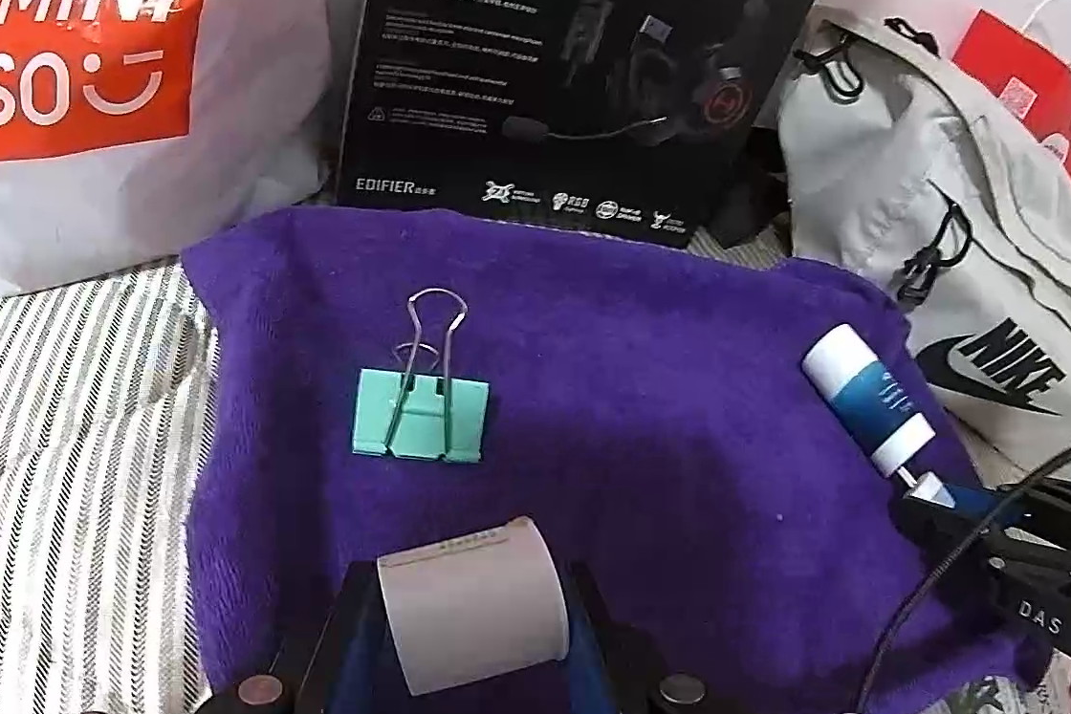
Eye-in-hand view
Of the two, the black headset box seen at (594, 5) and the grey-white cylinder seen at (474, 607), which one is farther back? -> the black headset box
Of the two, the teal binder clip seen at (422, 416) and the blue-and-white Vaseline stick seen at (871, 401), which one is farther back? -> the blue-and-white Vaseline stick
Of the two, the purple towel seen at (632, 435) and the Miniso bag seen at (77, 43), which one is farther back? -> the purple towel
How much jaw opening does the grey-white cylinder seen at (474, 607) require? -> 3.1 cm
